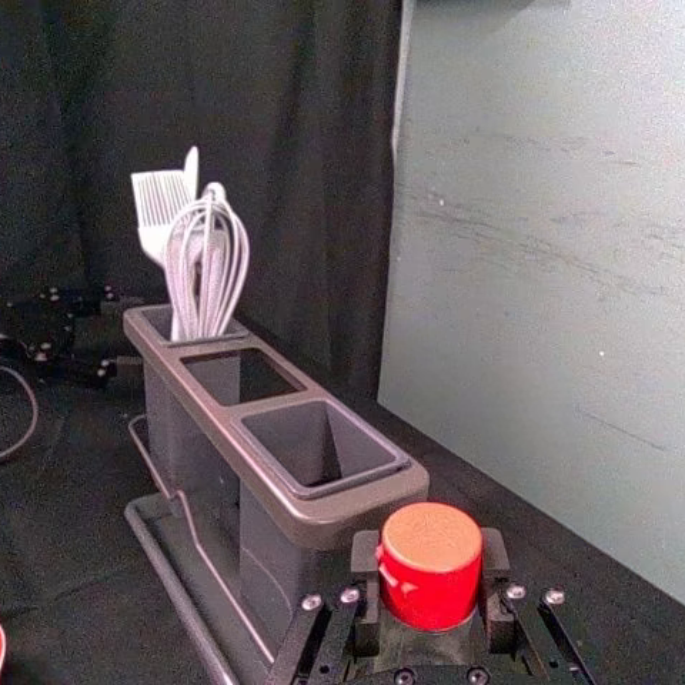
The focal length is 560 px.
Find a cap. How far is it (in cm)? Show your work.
Position in the image: (431, 564)
Opposite edges: (430, 503), (430, 631)
Span in pixels = 631 - 503 = 128 px
True span ≈ 3.1 cm
Depth = focal length · true span / span in pixels = 560 · 3.1 / 128 = 13.6 cm
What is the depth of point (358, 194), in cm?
95.4
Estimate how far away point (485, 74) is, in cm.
79.1
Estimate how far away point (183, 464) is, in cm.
33.9
